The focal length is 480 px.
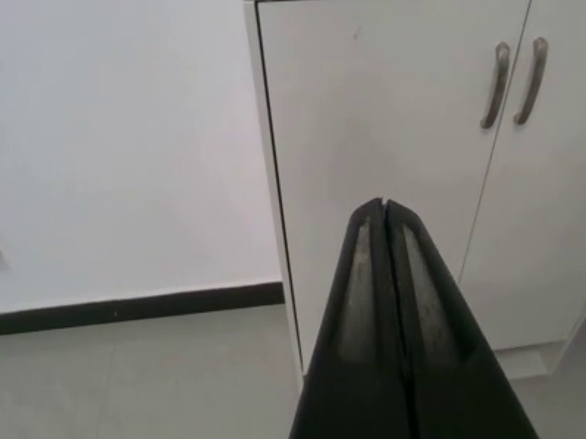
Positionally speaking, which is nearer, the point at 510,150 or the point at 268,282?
the point at 510,150

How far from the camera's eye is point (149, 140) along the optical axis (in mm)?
711

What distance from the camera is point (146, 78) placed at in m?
0.652

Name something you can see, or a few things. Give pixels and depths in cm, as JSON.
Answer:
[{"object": "handles", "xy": [535, 80], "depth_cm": 40.3}, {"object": "cabinet", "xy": [376, 99], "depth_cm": 40.7}]

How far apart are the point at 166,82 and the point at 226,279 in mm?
391

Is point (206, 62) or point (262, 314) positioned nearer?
point (206, 62)

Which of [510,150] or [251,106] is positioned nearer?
[510,150]

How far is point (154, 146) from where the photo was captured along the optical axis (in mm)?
719

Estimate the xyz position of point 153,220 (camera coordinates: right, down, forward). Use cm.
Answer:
(-22.4, 0.3, 81.1)

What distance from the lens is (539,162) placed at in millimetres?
473

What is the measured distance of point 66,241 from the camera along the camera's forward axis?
830 mm

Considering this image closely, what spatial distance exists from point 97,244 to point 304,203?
0.496m

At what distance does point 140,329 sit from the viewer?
947 millimetres

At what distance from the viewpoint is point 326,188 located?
46.8 cm

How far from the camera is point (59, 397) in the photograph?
0.870 meters

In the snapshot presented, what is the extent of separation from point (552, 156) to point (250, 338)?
63.1 cm

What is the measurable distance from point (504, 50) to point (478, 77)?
0.030 m

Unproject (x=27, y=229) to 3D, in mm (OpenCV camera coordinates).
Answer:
(-419, 17, 809)
